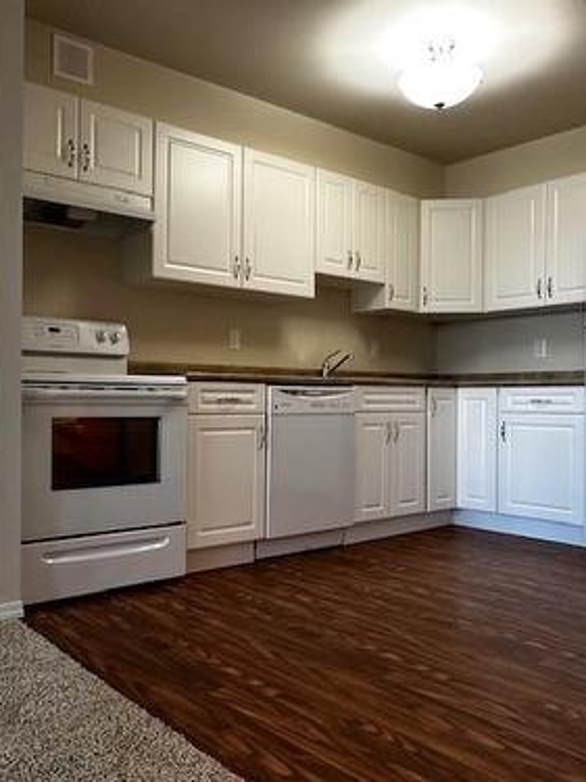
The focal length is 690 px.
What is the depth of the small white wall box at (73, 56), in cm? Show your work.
Endpoints: (53, 34), (92, 84)
Physical size ~ 30.2 cm
Size in the image = sqrt((92 - 53)**2 + (84 - 34)**2) = 63 px
Distance from the camera = focal length * physical size / size in the image = 690 * 30.2 / 63 = 330.8 cm
